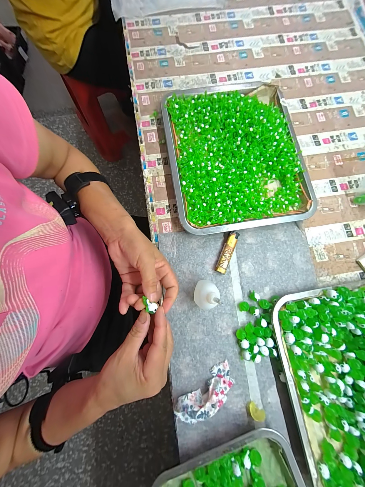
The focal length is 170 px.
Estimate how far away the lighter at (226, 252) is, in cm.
30.6
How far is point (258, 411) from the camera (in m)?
0.257
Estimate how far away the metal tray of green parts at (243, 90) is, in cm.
33.3
